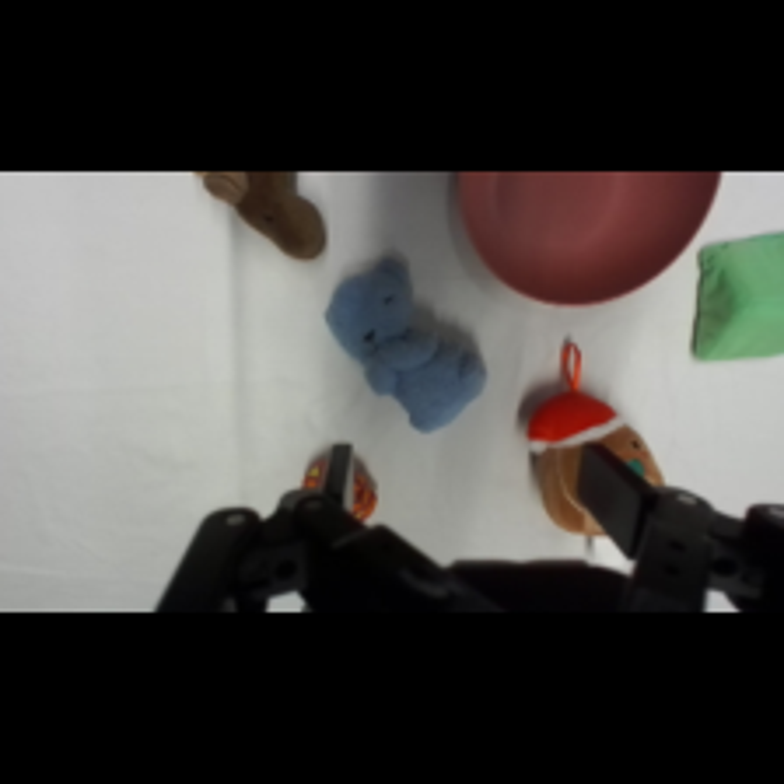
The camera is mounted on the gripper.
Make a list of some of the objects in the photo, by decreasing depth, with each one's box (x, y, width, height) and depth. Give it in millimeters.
- red bowl: [458, 172, 263, 132], 348 mm
- brown plush toy: [528, 346, 137, 190], 346 mm
- blue teddy bear: [326, 259, 160, 175], 324 mm
- brown plush toy: [196, 172, 130, 87], 303 mm

